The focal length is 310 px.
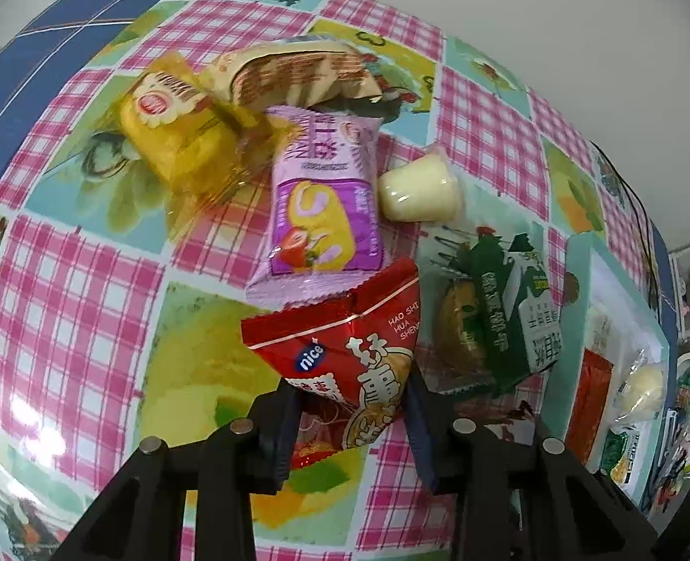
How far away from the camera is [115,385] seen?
0.348ft

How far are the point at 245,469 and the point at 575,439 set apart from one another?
226 millimetres

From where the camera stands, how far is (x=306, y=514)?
116 mm

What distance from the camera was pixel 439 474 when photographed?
0.205 ft

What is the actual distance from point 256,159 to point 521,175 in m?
0.21

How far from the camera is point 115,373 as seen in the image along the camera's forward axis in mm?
108

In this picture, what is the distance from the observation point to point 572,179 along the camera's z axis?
24.8 cm

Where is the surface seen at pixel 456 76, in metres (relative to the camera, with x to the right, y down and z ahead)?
(0.102, -0.189, 0.224)

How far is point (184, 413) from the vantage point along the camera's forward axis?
0.11 meters

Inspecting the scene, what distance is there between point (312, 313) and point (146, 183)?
11.8cm

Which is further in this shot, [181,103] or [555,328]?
[555,328]

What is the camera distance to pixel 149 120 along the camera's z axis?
0.312ft

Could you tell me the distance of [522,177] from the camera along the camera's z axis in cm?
21.5

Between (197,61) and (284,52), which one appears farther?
(197,61)

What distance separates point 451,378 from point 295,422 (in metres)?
0.10

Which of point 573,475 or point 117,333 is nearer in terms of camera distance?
point 573,475

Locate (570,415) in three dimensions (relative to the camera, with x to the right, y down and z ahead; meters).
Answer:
(0.143, 0.085, 0.142)

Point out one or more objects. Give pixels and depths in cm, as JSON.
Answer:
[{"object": "purple cake-roll packet", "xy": [323, 207], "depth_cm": 11.9}, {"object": "red snack bag", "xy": [351, 342], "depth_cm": 9.9}]
